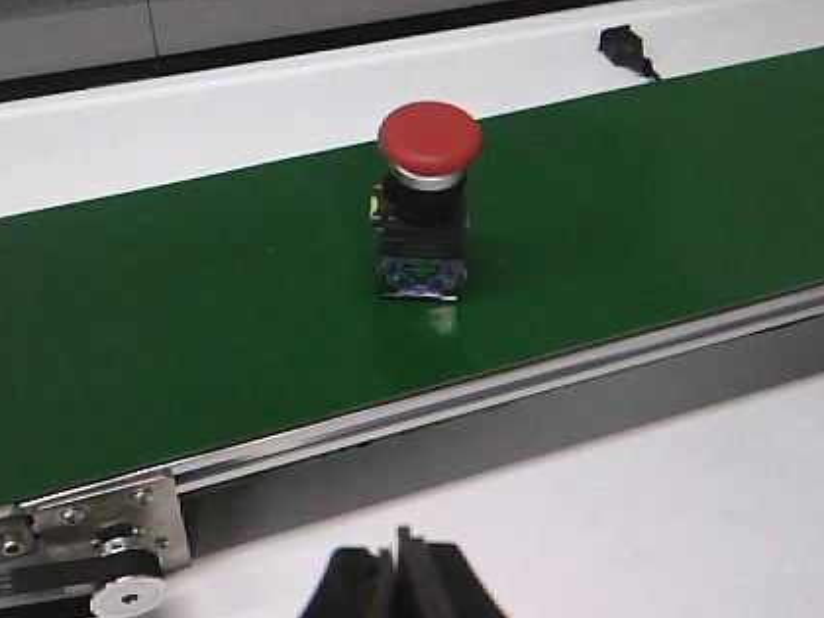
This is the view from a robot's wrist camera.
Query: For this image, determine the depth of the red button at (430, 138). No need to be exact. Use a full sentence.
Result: The camera sees the red button at (430, 138) at a depth of 34 cm.
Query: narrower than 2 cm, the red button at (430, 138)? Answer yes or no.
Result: No
